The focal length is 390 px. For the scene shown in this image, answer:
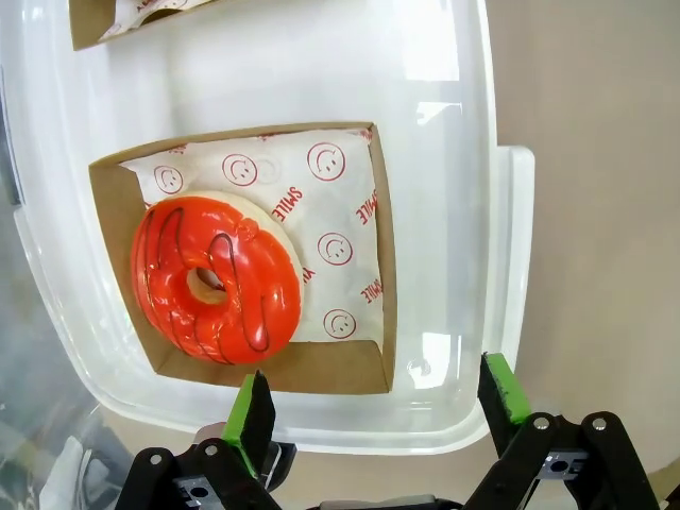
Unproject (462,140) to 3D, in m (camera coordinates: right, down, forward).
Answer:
(0.052, -0.051, 0.153)

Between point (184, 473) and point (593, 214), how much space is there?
205 mm

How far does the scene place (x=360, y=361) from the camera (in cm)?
19.8

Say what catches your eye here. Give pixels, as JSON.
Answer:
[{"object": "red donut", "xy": [216, 278]}]

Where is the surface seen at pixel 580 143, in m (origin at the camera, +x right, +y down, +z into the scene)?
(0.115, -0.056, 0.153)

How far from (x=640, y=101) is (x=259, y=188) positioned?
0.197 m

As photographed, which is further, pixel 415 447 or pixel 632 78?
pixel 415 447

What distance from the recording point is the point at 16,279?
0.204 m

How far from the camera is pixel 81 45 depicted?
0.132 meters

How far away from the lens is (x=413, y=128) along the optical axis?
6.16 inches

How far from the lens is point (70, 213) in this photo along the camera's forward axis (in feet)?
0.678

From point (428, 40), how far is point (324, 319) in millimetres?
145

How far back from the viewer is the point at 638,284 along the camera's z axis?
176 millimetres

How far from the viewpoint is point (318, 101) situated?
0.160 metres

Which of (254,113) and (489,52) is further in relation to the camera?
(254,113)

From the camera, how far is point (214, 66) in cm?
16.0

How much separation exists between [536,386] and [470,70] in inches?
7.42
